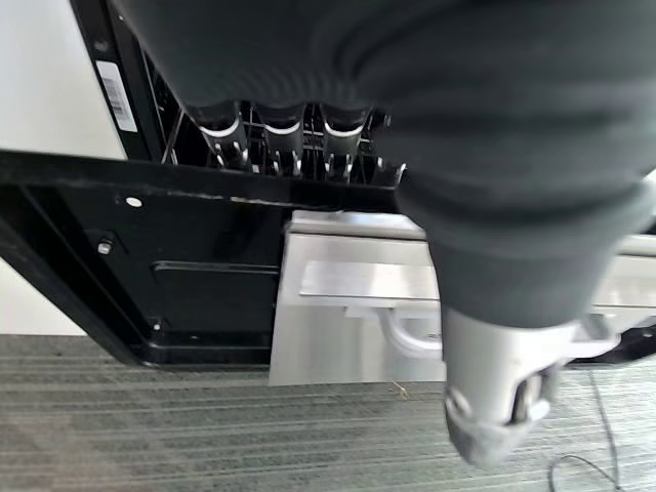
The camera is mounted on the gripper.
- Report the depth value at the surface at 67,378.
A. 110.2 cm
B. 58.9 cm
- B
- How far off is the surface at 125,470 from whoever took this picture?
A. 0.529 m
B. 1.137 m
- A
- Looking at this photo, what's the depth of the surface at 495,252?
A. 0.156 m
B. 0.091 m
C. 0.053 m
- C
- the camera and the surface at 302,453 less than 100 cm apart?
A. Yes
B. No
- A
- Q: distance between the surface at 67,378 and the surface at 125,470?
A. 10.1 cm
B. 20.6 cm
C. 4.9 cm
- B
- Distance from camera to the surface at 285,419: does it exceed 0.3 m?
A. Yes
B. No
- A
